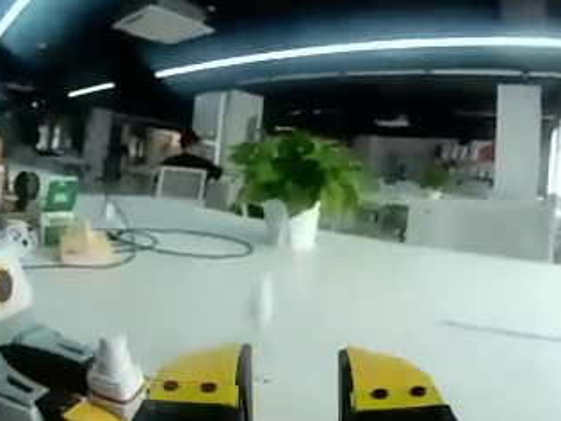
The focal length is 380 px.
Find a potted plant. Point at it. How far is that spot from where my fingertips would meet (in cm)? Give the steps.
Where the fingertips would meet: pixel (339, 325), depth ≈ 12.8 cm
Potted plant: pixel (298, 173), depth ≈ 94.2 cm
Ahead = object depth - fingertip depth = 94.2 - 12.8 = 81.4 cm
Right of the fingertips ≈ -3.5 cm
Down from the fingertips ≈ -4.7 cm
Distance = √(ahead² + right² + down²) = √(81.4² + (-3.5)² + (-4.7)²) = 81.6 cm
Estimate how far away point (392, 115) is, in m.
5.41
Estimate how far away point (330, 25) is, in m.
3.85
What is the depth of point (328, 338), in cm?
46.5
